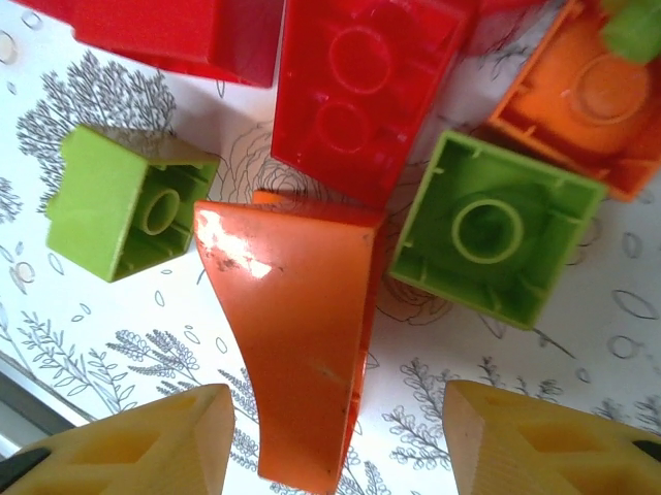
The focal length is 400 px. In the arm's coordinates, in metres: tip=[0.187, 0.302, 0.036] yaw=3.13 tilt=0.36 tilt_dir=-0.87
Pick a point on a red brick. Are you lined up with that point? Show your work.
Red brick: at (362, 93)
Spot straight below the gripper: (338, 400)
Error right in the picture ≈ 0.005 m
Error up in the picture ≈ 0.068 m
Picture right, in the arm's axes = (cos(yaw), sin(yaw)) = (cos(3.13), sin(3.13)) = (-1.000, 0.012)
Picture up, in the arm's axes = (-sin(yaw), cos(yaw)) = (-0.012, -1.000)
Move = error right × picture right + error up × picture up = 0.005 × (-1.000, 0.012) + 0.068 × (-0.012, -1.000) = (-0.006, -0.068) m
New position = tip + move = (0.187, 0.302) + (-0.006, -0.068) = (0.181, 0.234) m
Length of the move = √((-0.006)² + (-0.068)²) = 0.068 m
Lined up (within 0.02 m)? 0.068 ≥ 0.02, so no
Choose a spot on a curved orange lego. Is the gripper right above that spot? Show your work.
Curved orange lego: at (301, 330)
Spot straight below the gripper: (338, 400)
Error right in the picture ≈ -0.006 m
Error up in the picture ≈ 0.020 m
Picture right, in the arm's axes = (cos(yaw), sin(yaw)) = (cos(3.13), sin(3.13)) = (-1.000, 0.012)
Picture up, in the arm's axes = (-sin(yaw), cos(yaw)) = (-0.012, -1.000)
Move = error right × picture right + error up × picture up = -0.006 × (-1.000, 0.012) + 0.020 × (-0.012, -1.000) = (0.006, -0.020) m
New position = tip + move = (0.187, 0.302) + (0.006, -0.020) = (0.193, 0.282) m
Length of the move = √(0.006² + (-0.020)²) = 0.021 m
Lined up (within 0.02 m)? 0.021 ≥ 0.02, so no
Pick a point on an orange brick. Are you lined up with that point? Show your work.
Orange brick: at (589, 103)
Spot straight below the gripper: (338, 400)
Error right in the picture ≈ 0.049 m
Error up in the picture ≈ 0.065 m
Picture right, in the arm's axes = (cos(yaw), sin(yaw)) = (cos(3.13), sin(3.13)) = (-1.000, 0.012)
Picture up, in the arm's axes = (-sin(yaw), cos(yaw)) = (-0.012, -1.000)
Move = error right × picture right + error up × picture up = 0.049 × (-1.000, 0.012) + 0.065 × (-0.012, -1.000) = (-0.050, -0.064) m
New position = tip + move = (0.187, 0.302) + (-0.050, -0.064) = (0.137, 0.238) m
Length of the move = √((-0.050)² + (-0.064)²) = 0.081 m
Lined up (within 0.02 m)? 0.081 ≥ 0.02, so no
